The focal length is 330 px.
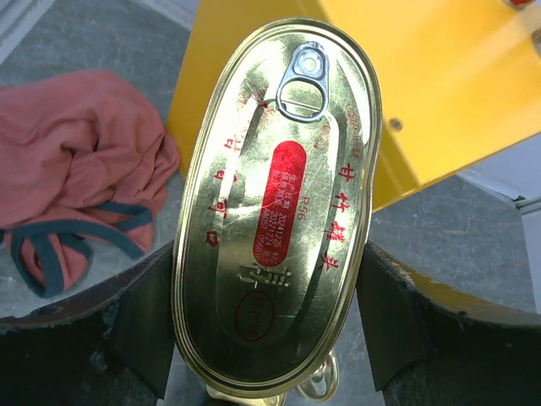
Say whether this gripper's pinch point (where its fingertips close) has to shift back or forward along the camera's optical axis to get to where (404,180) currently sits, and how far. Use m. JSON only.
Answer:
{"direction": "forward", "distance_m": 0.031}

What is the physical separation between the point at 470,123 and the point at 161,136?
36.7 centimetres

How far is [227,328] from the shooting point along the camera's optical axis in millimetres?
117

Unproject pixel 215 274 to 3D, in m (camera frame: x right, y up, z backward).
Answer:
(-0.021, -0.026, -0.119)

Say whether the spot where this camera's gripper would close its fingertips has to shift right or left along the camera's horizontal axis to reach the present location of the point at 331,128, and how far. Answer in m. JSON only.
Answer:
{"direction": "right", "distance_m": 0.025}

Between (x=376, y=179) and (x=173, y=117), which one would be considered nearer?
(x=376, y=179)

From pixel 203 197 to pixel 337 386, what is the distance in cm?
41.6

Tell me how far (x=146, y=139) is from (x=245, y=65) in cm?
33.7

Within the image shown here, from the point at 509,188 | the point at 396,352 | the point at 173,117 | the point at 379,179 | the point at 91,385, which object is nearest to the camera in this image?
the point at 91,385

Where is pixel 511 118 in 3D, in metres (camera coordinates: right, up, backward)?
(0.179, 0.063, -0.247)

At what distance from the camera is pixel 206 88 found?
34.0 cm

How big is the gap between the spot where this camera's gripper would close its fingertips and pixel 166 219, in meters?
0.344

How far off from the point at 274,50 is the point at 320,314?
103 millimetres

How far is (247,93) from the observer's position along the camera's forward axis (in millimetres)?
126

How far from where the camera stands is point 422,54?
0.728 ft

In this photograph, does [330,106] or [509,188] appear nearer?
[330,106]

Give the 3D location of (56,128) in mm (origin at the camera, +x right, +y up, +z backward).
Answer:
(-239, 81, -355)

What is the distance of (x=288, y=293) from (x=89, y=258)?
354 millimetres

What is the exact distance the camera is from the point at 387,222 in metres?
0.640

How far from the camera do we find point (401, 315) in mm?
91

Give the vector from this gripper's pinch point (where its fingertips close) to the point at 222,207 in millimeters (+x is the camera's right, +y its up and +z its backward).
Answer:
(-17, 17, 28)

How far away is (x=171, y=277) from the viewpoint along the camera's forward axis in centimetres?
11.9

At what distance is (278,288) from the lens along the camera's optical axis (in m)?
0.121

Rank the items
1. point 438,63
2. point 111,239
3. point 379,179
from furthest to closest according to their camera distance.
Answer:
1. point 111,239
2. point 438,63
3. point 379,179

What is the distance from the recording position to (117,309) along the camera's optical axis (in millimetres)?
80

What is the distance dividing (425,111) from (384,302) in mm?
141

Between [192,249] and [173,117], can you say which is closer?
[192,249]
